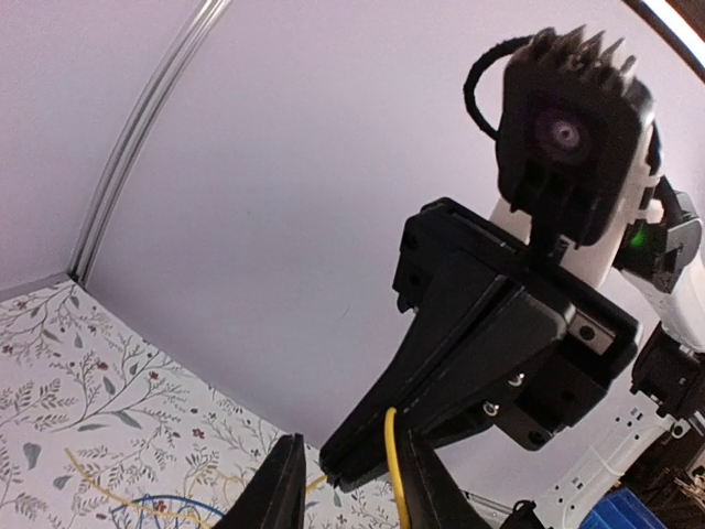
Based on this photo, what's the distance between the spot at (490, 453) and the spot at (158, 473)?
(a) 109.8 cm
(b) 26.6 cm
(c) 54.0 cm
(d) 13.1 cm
c
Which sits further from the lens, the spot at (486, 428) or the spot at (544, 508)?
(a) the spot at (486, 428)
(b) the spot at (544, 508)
b
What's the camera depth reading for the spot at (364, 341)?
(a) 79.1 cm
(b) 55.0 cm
b
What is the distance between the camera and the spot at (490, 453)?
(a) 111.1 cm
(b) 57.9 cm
b
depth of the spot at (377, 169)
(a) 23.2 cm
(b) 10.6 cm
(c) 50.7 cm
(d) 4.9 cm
c
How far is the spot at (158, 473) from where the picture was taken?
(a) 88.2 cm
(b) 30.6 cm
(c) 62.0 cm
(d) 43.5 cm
b
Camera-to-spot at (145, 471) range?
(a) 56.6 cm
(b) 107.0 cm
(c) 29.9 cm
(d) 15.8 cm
c
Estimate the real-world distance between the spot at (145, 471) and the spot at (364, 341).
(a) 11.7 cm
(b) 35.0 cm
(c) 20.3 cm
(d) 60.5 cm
b
